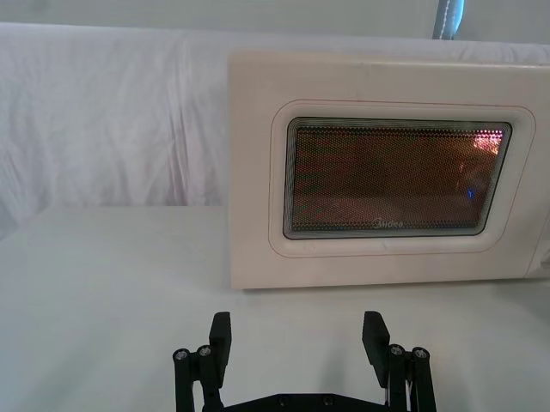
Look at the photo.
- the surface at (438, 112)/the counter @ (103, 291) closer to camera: surface at (438, 112)
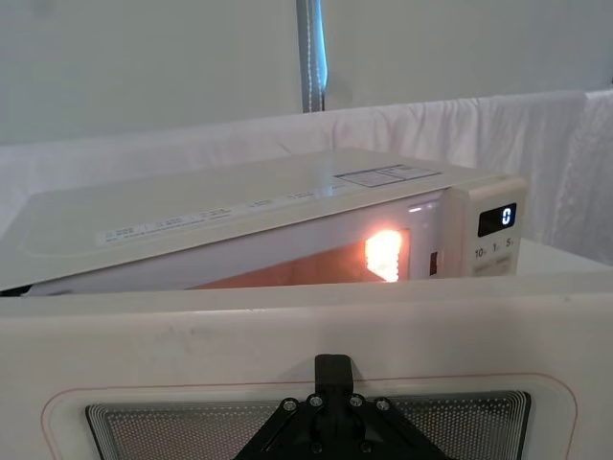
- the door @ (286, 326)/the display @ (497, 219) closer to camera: door
